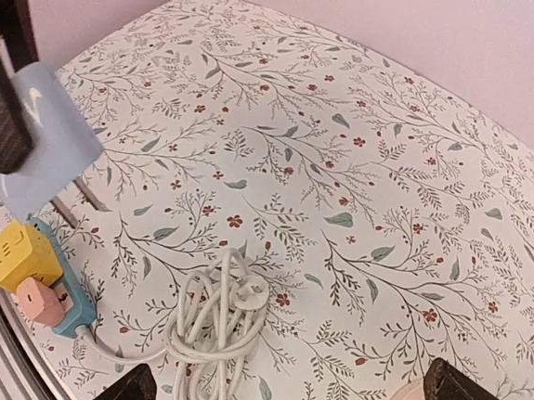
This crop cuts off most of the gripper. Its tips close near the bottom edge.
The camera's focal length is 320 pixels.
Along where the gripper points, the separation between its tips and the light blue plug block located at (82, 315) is 6 in.
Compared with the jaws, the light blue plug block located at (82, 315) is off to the left.
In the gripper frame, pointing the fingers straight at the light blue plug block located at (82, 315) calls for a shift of 8 in to the left and 5 in down.
